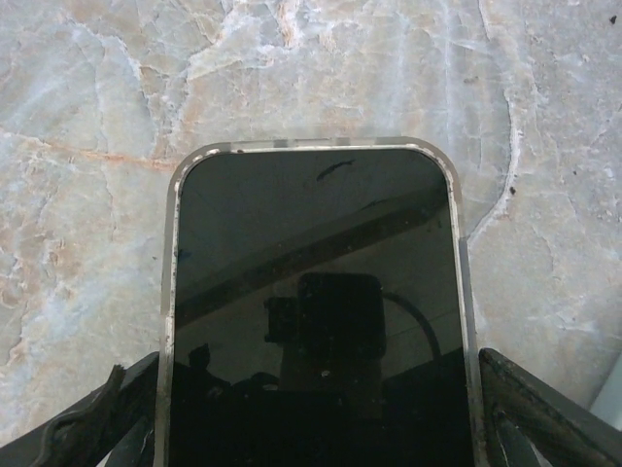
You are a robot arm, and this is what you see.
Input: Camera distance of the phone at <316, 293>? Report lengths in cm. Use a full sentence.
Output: In camera coordinates, the phone at <316, 293> has a depth of 9.7 centimeters.
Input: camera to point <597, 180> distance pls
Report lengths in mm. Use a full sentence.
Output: Relative to the camera, point <597, 180> sits at a depth of 106 millimeters.
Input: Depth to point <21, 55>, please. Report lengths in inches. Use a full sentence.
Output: In camera coordinates, point <21, 55> has a depth of 4.7 inches.
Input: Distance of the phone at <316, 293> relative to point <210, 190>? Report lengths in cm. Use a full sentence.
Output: Between point <210, 190> and the phone at <316, 293>, the distance is 4.1 centimeters.
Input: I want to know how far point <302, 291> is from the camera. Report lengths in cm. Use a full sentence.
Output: In this image, the depth of point <302, 291> is roughly 9.8 centimeters.
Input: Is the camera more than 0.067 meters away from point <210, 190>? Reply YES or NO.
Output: YES
